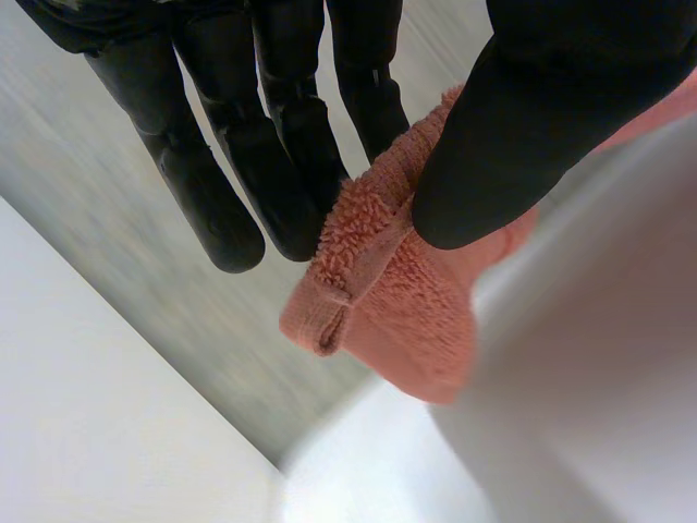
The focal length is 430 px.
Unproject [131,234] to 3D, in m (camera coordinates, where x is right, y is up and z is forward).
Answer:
(-0.298, 0.041, 0.581)

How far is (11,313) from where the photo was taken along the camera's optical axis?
42.6 cm

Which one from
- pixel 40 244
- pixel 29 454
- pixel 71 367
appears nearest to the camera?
pixel 29 454

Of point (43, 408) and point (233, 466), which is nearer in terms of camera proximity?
point (43, 408)

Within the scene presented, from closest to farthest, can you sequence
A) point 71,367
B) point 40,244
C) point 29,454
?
point 29,454
point 71,367
point 40,244

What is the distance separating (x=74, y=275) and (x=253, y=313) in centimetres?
23.8

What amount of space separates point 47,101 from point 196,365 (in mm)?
399

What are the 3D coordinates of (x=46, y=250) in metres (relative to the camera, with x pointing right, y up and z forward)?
(-0.394, 0.020, 0.550)

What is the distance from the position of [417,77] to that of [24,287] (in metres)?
0.55

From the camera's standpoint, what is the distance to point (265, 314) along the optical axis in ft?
2.05

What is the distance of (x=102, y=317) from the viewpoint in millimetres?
541

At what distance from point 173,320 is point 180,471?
0.736 ft

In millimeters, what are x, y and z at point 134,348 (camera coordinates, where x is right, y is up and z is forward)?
(-278, -107, 550)

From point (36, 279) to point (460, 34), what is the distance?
2.057ft

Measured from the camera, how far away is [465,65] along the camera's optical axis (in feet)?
1.97

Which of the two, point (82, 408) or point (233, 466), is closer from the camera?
point (82, 408)

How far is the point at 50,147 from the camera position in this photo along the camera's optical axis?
0.55m

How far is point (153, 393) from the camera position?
51.0cm

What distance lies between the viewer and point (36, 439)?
34.7 centimetres

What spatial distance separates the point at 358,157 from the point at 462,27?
0.754 feet

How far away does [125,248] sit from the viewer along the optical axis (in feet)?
1.92

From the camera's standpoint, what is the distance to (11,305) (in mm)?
433

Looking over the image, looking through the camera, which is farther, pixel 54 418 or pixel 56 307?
pixel 56 307
